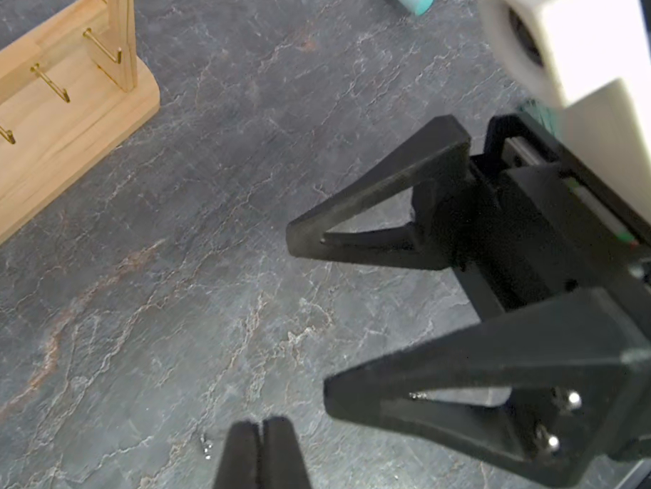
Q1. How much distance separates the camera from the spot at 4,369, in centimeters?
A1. 29.0 centimeters

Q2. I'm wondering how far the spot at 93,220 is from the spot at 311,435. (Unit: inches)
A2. 8.1 inches

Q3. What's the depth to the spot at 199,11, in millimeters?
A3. 405 millimeters

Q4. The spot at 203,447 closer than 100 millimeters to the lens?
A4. no

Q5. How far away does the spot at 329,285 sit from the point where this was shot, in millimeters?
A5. 378 millimeters

